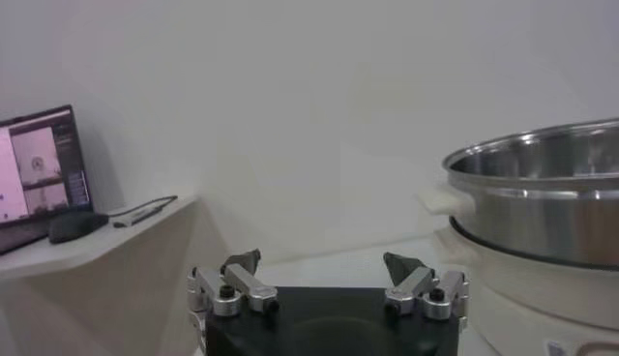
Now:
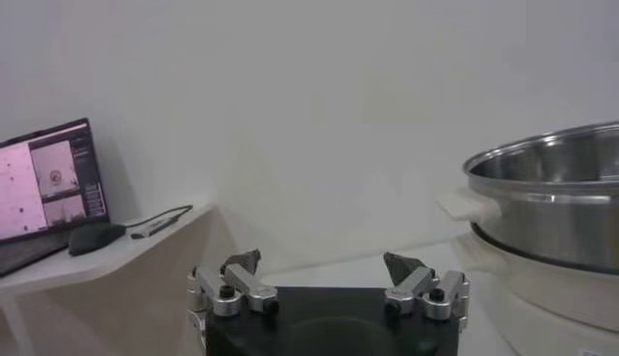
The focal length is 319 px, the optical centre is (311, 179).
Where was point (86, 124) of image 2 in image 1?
[69, 111]
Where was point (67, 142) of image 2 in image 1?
[49, 129]
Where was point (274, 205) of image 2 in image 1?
[260, 197]
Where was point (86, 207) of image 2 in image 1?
[69, 196]
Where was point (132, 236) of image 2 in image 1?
[115, 225]
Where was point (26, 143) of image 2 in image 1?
[6, 129]
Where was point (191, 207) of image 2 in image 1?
[176, 198]
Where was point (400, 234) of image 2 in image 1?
[384, 228]
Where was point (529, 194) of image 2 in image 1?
[502, 190]
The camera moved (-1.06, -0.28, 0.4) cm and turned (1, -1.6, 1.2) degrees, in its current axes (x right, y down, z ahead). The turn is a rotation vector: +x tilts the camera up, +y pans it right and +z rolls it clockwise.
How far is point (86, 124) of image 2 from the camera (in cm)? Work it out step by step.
In image 1: (69, 111)
Lens distortion: small
With the camera's turn undone = (69, 111) rotated by (-1, 1.6, -1.2) degrees = (82, 123)
Parallax in x = 82 - 86 = -4 px, too small to triangulate
Depth by eye: about 72.1 cm
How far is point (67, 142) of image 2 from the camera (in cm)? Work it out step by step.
In image 1: (49, 129)
Lens distortion: small
With the camera's turn undone = (49, 129) rotated by (-1, 1.6, -1.2) degrees = (63, 141)
Parallax in x = 63 - 67 = -4 px, too small to triangulate
Depth by eye: about 72.9 cm
